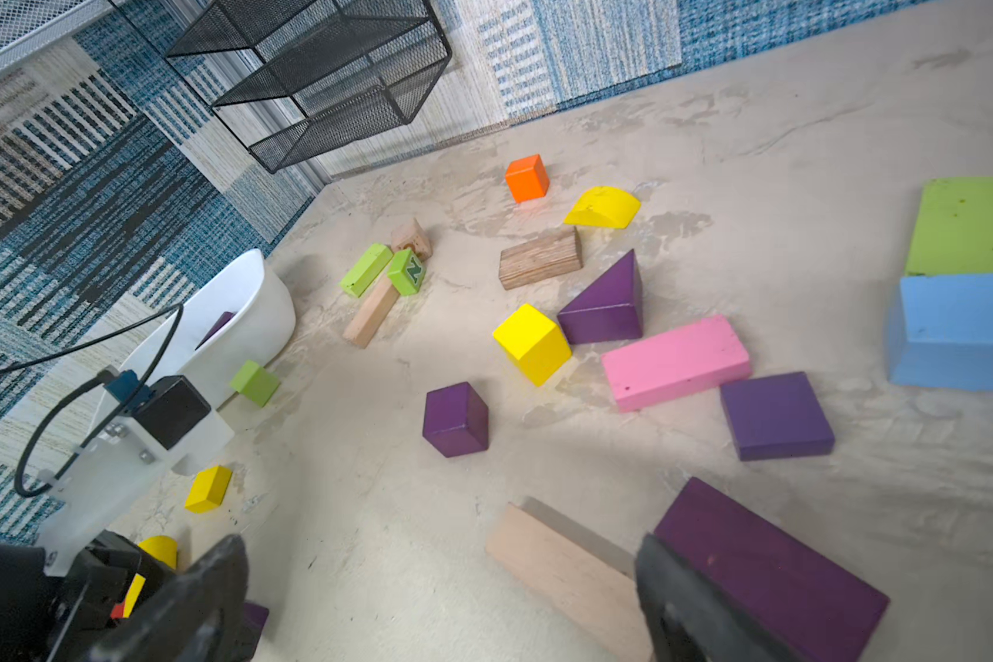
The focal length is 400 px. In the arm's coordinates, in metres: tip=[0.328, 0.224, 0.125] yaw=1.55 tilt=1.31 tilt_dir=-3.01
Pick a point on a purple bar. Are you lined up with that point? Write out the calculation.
Purple bar: at (770, 574)
Spot straight below the gripper: (581, 652)
Error right in the image ≈ 0.073 m
Error up in the image ≈ 0.013 m
Image right, in the arm's axes = (cos(yaw), sin(yaw)) = (cos(1.55), sin(1.55)) = (0.021, 1.000)
Image up, in the arm's axes = (-sin(yaw), cos(yaw)) = (-1.000, 0.021)
Move = error right × image right + error up × image up = 0.073 × (0.021, 1.000) + 0.013 × (-1.000, 0.021) = (-0.011, 0.073) m
New position = tip + move = (0.328, 0.224) + (-0.011, 0.073) = (0.317, 0.297) m
Distance to move = √((-0.011)² + 0.073²) = 0.074 m
Lined up (within 0.02 m)? 0.074 ≥ 0.02, so no
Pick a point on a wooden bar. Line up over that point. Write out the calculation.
Wooden bar: at (563, 574)
Spot straight below the gripper: (581, 652)
Error right in the image ≈ 0.003 m
Error up in the image ≈ 0.023 m
Image right, in the arm's axes = (cos(yaw), sin(yaw)) = (cos(1.55), sin(1.55)) = (0.021, 1.000)
Image up, in the arm's axes = (-sin(yaw), cos(yaw)) = (-1.000, 0.021)
Move = error right × image right + error up × image up = 0.003 × (0.021, 1.000) + 0.023 × (-1.000, 0.021) = (-0.023, 0.003) m
New position = tip + move = (0.328, 0.224) + (-0.023, 0.003) = (0.305, 0.227) m
Distance to move = √((-0.023)² + 0.003²) = 0.023 m
Lined up before the move (within 0.02 m)? 0.023 ≥ 0.02, so no
